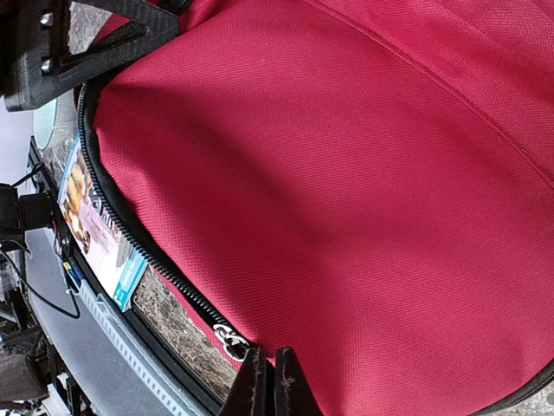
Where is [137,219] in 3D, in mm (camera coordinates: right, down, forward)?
(-54, 5, 114)

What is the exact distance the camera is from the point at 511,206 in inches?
4.38

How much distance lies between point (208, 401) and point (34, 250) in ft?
1.90

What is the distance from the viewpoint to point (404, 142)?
12.8 cm

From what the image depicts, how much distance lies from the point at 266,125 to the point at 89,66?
0.09 metres

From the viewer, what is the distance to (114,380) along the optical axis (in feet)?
1.38

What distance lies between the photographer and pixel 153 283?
1.014ft

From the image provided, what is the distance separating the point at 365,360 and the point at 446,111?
127mm

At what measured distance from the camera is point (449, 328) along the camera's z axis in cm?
11.6

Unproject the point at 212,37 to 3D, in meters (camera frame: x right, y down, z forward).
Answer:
(-0.027, -0.081, 0.123)

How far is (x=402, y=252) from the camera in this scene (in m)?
0.12

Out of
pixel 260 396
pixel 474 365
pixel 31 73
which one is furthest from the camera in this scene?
pixel 474 365

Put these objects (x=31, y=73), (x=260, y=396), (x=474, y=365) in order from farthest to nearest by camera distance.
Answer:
(x=474, y=365)
(x=31, y=73)
(x=260, y=396)

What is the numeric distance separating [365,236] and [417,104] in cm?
7.0

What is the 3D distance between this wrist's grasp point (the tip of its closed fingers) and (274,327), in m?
0.02

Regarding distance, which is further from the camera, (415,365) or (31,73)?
(415,365)

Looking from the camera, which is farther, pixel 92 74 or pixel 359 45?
pixel 359 45

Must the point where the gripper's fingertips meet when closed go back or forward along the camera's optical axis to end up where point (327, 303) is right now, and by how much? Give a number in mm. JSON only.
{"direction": "forward", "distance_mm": 31}

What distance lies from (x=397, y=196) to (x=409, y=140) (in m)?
0.03

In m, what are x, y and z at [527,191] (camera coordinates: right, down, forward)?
(0.129, -0.009, 0.109)

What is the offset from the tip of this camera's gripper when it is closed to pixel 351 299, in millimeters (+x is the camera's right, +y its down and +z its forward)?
(37, -11, 33)

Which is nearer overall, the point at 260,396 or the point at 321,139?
the point at 260,396

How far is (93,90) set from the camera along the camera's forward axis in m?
0.12

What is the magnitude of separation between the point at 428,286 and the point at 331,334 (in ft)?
0.17

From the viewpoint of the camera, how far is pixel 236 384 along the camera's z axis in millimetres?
69

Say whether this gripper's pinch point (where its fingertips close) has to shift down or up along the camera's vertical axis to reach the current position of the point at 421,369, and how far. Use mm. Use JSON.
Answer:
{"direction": "down", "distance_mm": 27}

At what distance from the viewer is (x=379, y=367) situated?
0.397 ft
